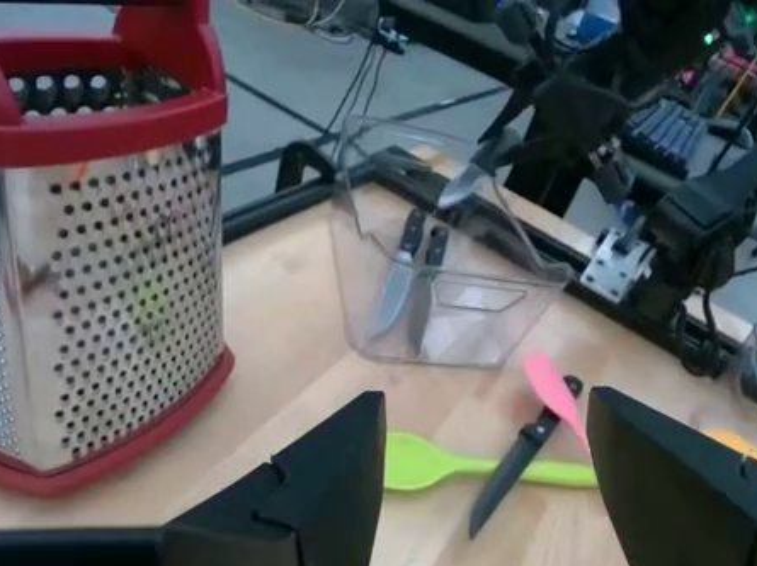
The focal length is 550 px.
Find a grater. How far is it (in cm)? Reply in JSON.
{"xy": [53, 255], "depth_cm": 21.6}
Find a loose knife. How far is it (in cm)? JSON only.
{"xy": [516, 468], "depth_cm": 38.2}
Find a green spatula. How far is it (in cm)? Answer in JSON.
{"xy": [465, 464], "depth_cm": 37.5}
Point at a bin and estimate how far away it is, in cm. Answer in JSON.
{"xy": [427, 271], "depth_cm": 37.8}
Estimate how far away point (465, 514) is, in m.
0.360
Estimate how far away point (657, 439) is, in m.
0.079
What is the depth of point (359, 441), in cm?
8.3
